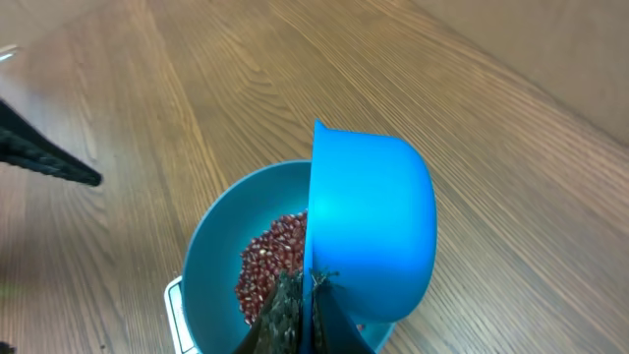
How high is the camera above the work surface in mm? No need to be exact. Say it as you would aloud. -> three hundred twenty-four millimetres
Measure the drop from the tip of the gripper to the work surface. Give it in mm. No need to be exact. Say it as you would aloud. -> two hundred twenty-seven millimetres
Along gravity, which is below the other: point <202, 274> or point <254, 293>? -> point <254, 293>
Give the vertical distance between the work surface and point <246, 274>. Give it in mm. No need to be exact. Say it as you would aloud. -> fifty millimetres
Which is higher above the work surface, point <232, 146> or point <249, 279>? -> point <249, 279>
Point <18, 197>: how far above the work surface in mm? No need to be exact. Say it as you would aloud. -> zero millimetres
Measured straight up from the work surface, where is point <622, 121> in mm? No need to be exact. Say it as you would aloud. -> twenty millimetres
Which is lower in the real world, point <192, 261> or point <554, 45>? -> point <554, 45>
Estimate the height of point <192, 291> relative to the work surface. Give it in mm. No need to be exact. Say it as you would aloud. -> ninety-four millimetres
